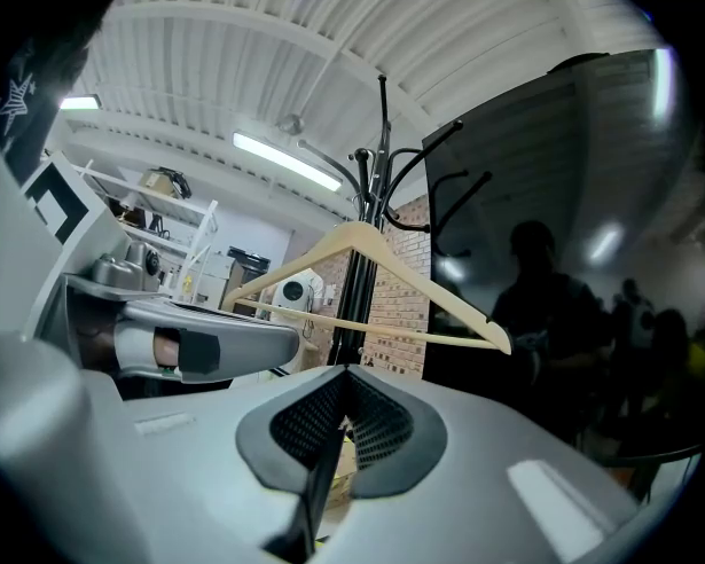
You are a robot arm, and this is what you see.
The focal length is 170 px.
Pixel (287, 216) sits 2.21 metres from the camera.
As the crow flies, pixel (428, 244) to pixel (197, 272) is 2.35 metres.
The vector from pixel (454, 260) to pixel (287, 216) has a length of 2.38 metres.
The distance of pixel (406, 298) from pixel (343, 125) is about 1.62 metres.
